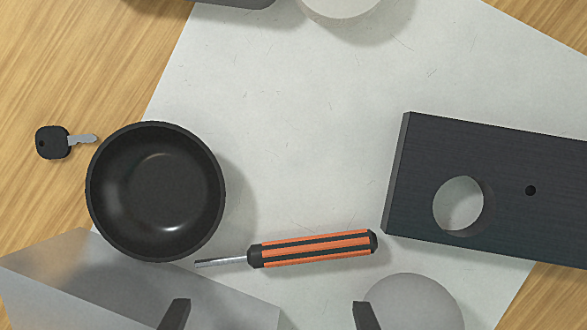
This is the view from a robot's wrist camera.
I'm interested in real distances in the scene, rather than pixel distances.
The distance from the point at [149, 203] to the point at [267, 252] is 80 millimetres.
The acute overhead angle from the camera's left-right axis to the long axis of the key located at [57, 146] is 5 degrees.
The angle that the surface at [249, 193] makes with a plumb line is 90 degrees.
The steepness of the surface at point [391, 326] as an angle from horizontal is 38 degrees.
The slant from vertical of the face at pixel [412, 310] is 50 degrees.
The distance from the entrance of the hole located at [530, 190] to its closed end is 5 millimetres.
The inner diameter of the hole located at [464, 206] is 35 millimetres.
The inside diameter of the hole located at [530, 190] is 6 millimetres.
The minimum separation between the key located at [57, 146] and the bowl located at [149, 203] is 21 millimetres.
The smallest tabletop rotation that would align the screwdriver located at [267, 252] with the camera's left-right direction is 8 degrees.
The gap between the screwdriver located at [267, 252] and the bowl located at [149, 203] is 12 millimetres.
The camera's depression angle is 86 degrees.
